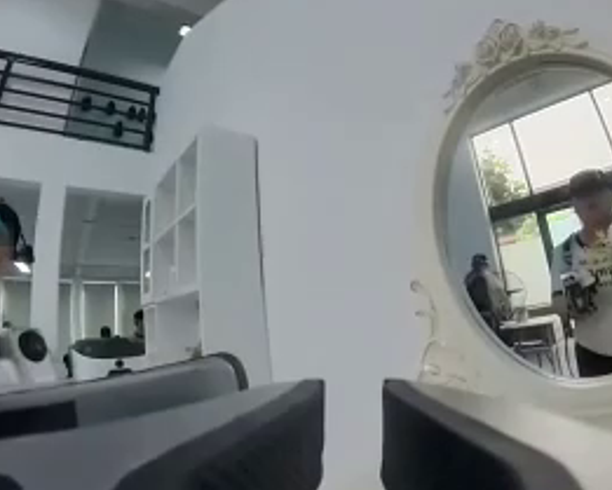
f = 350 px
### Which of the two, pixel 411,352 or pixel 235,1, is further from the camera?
Pixel 235,1 is more distant.

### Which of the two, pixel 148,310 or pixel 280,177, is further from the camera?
Pixel 148,310 is more distant.

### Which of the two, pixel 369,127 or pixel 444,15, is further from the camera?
Pixel 369,127 is more distant.

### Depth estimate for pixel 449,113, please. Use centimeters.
I'd estimate 64.7 cm.

